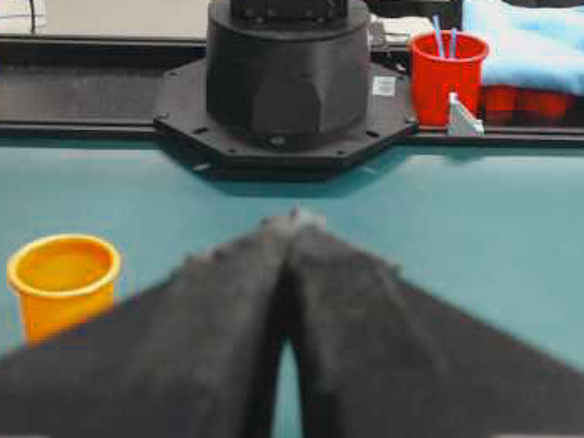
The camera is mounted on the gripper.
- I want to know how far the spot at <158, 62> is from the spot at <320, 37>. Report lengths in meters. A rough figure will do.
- Around 0.25 meters, point to point.
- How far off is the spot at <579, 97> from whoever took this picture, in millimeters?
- It's roughly 879 millimeters from the lens.
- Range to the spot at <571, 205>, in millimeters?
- About 750 millimeters.
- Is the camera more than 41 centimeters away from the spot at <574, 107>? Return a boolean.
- True
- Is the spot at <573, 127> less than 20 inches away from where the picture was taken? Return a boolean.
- False
